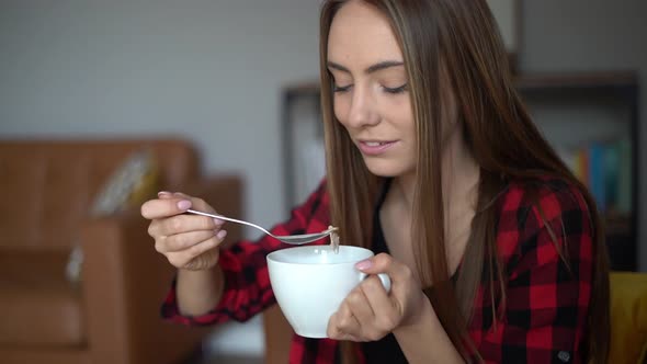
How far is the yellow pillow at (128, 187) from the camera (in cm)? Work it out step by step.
Endpoints: (153, 154), (92, 215)
True span ≈ 28.6 cm
Apparent span = √((153 - 92)² + (215 - 154)²) = 86 px
Focal length ≈ 740 px
Distance = focal length · true span / apparent span = 740 · 28.6 / 86 = 246.1 cm
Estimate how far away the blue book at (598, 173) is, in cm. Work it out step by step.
Endpoints: (597, 144), (599, 210)
True span ≈ 21.2 cm
Apparent span = √((599 - 597)² + (210 - 144)²) = 66 px
Distance = focal length · true span / apparent span = 740 · 21.2 / 66 = 237.7 cm
